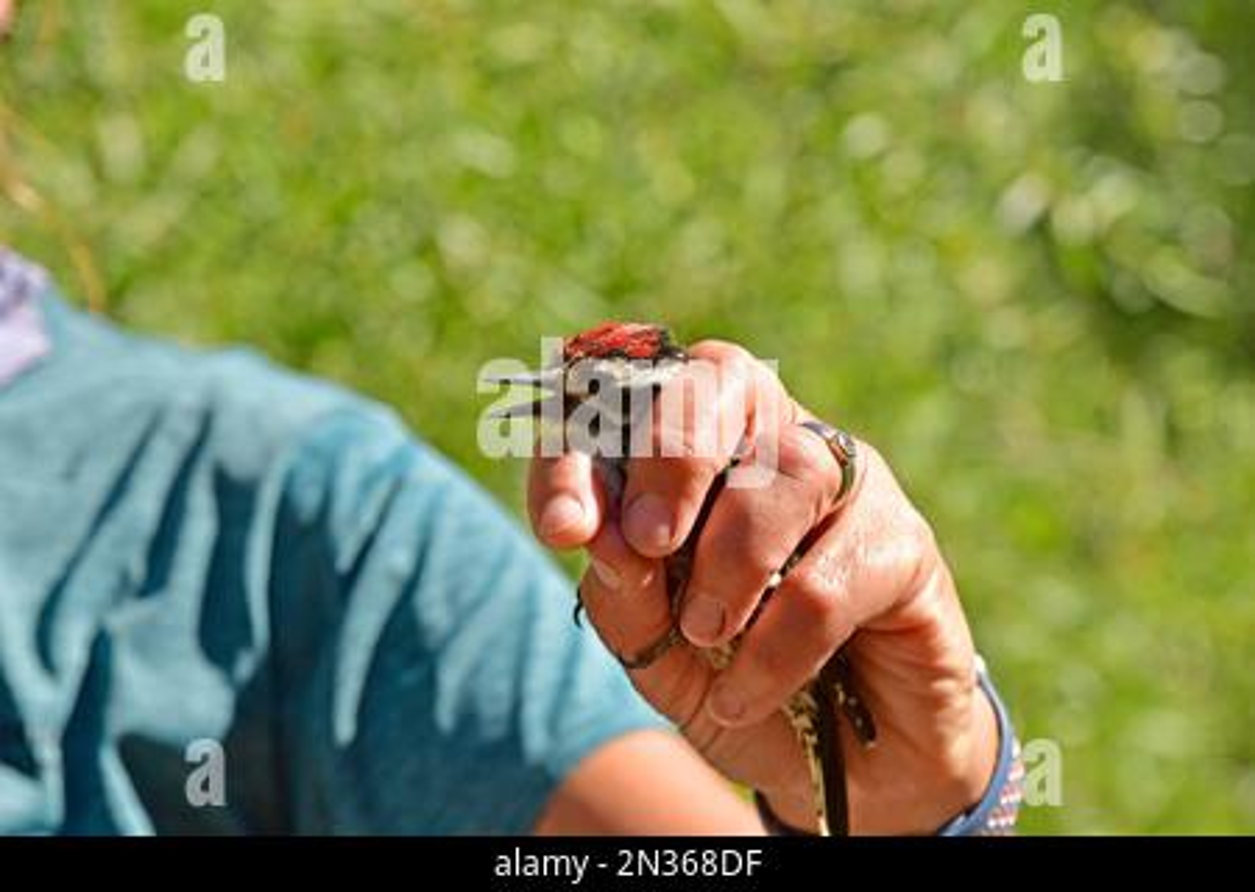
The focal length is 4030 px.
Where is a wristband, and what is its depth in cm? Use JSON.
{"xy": [977, 815], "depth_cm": 104.1}
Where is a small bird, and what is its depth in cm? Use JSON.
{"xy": [606, 433], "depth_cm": 87.2}
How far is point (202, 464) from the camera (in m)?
1.351
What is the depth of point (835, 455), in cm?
91.4
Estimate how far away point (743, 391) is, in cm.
89.3
